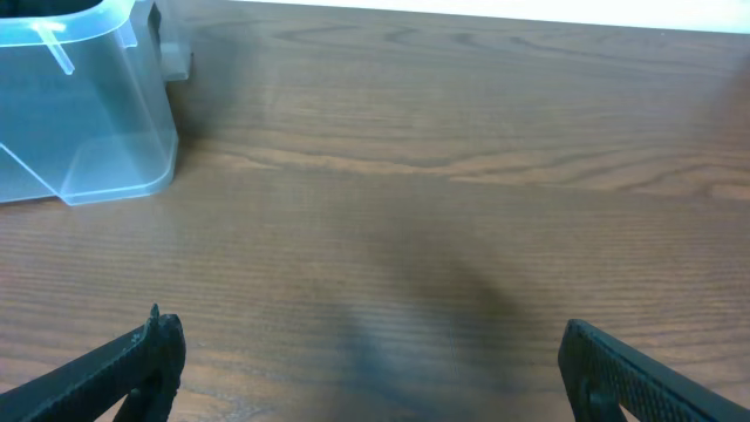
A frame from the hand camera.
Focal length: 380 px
How far is the container located at (91,52) laterally from where the fingertips are? Answer: Maybe 15 centimetres left.
In the wrist-mounted camera's frame, is an up or a down shift needed to point at the container located at (91,52)? Answer: Nudge it up.
how much further forward from the fingertips to the container located at (91,52) Answer: Something like 15 centimetres.
